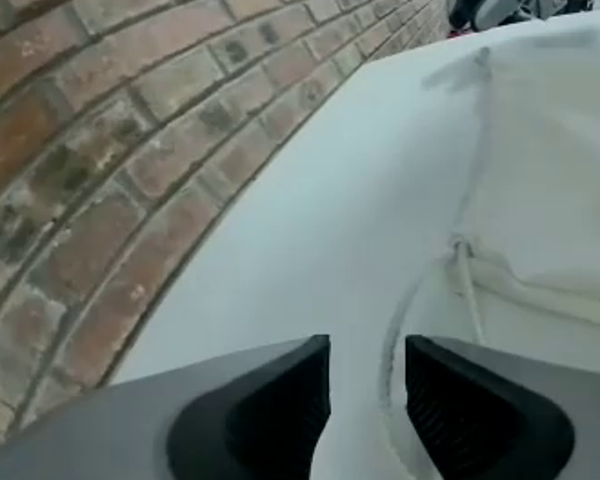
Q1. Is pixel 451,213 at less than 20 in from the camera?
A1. yes

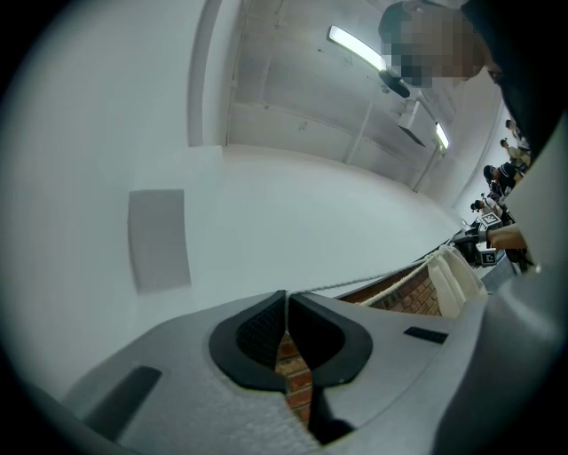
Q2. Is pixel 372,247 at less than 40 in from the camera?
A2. yes

